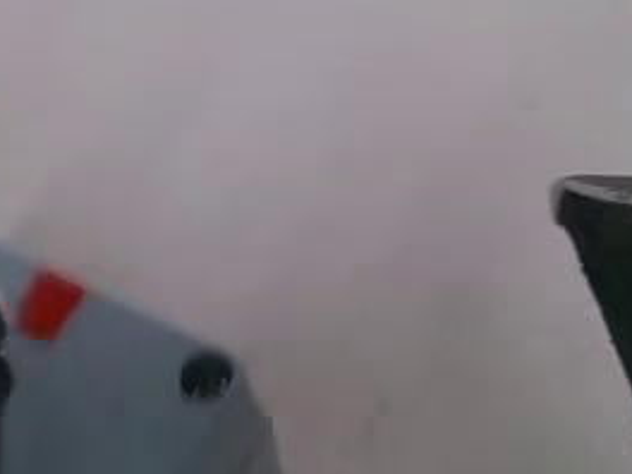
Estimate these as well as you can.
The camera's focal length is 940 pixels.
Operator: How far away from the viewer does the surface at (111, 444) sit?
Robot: around 4in
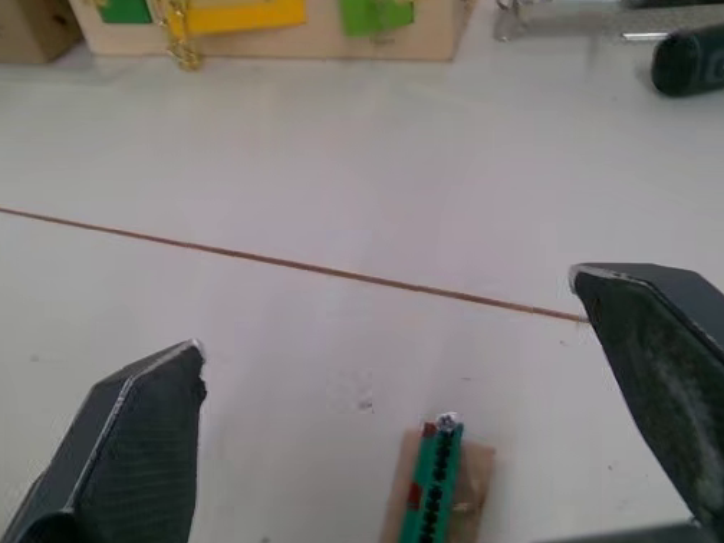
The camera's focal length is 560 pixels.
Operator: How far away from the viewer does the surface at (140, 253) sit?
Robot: around 10in
